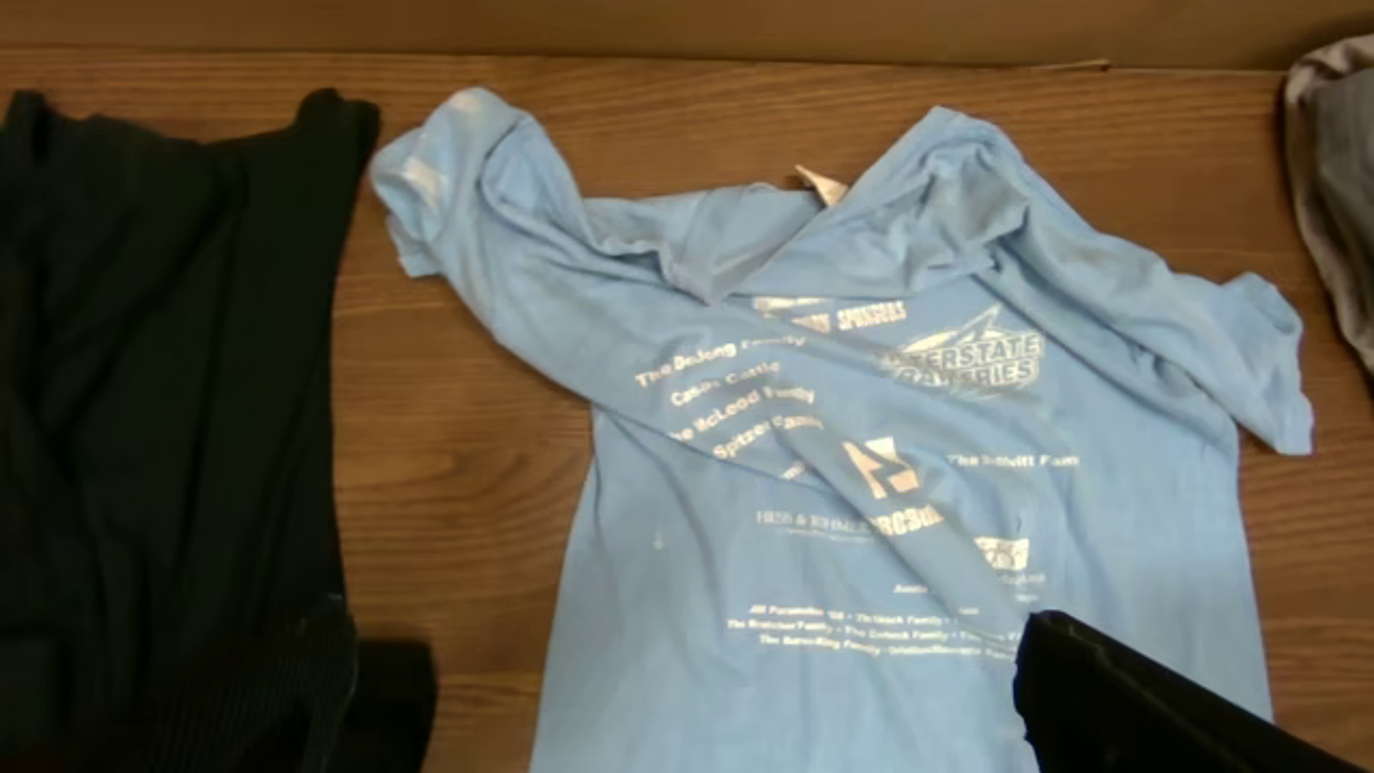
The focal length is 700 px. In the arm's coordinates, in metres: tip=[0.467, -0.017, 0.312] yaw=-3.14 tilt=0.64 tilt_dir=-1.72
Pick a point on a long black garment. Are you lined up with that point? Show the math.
Long black garment: pixel (174, 237)
Where the gripper would land if lowered vertically: (623, 540)
Offset right in the picture ~ -0.257 m
Offset up in the picture ~ 0.163 m
Picture right, in the arm's axes = (cos(yaw), sin(yaw)) = (cos(-3.14), sin(-3.14)) = (-1.000, -0.002)
Picture up, in the arm's axes = (-sin(yaw), cos(yaw)) = (0.002, -1.000)
Move = offset right * picture right + offset up * picture up = -0.257 * (-1.000, -0.002) + 0.163 * (0.002, -1.000) = (0.257, -0.162) m
Goal = tip + move = (0.467, -0.017) + (0.257, -0.162) = (0.724, -0.179) m
Distance to move = sqrt(0.257**2 + (-0.162)**2) = 0.304 m
Lined up (within 0.02 m)? 0.304 >= 0.02, so no
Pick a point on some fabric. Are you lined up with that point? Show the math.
Fabric: pixel (917, 387)
Where the gripper would land if lowered vertically: (623, 540)
Offset right in the picture ~ 0.181 m
Offset up in the picture ~ 0.096 m
Picture right, in the arm's axes = (cos(yaw), sin(yaw)) = (cos(-3.14), sin(-3.14)) = (-1.000, -0.002)
Picture up, in the arm's axes = (-sin(yaw), cos(yaw)) = (0.002, -1.000)
Move = offset right * picture right + offset up * picture up = 0.181 * (-1.000, -0.002) + 0.096 * (0.002, -1.000) = (-0.181, -0.096) m
Goal = tip + move = (0.467, -0.017) + (-0.181, -0.096) = (0.286, -0.113) m
Distance to move = sqrt((-0.181)**2 + (-0.096)**2) = 0.205 m
Lined up (within 0.02 m)? 0.205 >= 0.02, so no
